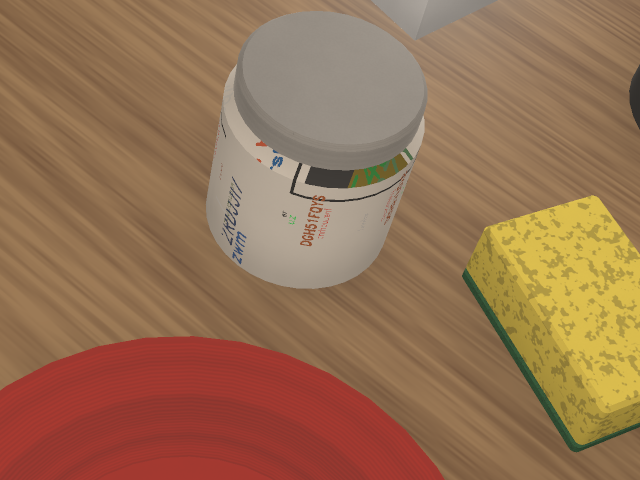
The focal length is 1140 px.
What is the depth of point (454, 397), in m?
0.489
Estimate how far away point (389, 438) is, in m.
0.453
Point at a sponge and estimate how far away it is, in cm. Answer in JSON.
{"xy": [567, 314], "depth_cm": 47.9}
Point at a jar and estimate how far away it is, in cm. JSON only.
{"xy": [314, 148], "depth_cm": 43.3}
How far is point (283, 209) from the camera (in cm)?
46.0
